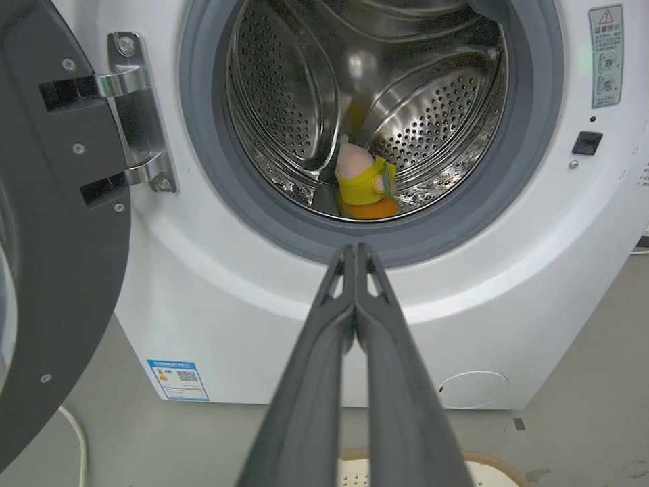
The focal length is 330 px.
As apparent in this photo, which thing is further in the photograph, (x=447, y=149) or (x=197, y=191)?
(x=447, y=149)

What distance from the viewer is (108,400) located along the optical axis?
60.3 centimetres

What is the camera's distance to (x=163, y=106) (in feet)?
1.007

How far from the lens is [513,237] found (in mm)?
349

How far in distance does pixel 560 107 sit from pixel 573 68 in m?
0.033

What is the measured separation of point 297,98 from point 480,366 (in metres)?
0.576

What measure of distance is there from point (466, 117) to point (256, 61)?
1.367 ft

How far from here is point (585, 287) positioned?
0.357m

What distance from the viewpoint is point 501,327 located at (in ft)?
1.337

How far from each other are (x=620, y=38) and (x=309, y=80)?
1.645 ft

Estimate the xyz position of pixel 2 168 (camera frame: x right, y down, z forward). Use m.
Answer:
(-0.206, -0.049, 0.224)

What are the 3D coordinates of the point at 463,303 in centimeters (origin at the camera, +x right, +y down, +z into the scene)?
(17.1, 7.5, 39.4)

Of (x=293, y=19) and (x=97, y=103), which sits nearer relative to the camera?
(x=97, y=103)

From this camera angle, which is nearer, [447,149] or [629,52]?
[629,52]

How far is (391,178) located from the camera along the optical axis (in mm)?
554

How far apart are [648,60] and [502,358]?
1.257 ft

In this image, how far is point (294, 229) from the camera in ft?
1.259

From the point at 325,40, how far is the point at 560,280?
1.776 feet

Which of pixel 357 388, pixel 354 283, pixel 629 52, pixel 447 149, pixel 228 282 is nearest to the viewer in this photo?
pixel 354 283

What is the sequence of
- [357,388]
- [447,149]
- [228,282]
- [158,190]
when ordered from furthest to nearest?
[447,149]
[357,388]
[228,282]
[158,190]

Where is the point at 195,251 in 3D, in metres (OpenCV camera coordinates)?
(-0.146, 0.010, 0.393)

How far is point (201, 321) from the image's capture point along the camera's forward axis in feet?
1.455

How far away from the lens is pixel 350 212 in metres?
0.596
